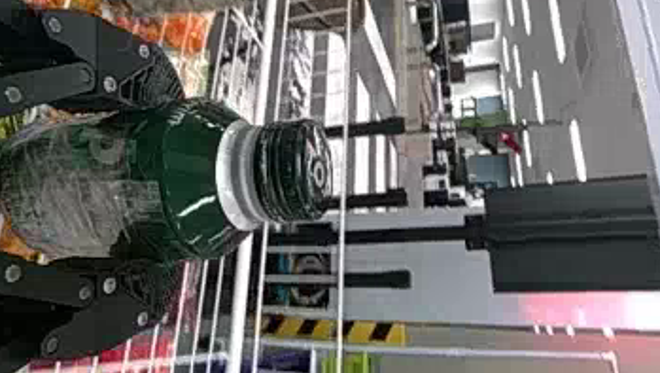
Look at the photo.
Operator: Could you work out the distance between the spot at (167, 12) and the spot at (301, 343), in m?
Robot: 1.569 m
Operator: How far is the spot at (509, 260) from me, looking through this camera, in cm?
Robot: 121.5 cm
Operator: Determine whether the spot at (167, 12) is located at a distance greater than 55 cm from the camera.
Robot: nope
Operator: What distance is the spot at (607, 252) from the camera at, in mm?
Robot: 1154 mm
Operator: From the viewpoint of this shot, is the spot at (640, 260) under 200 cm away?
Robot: yep
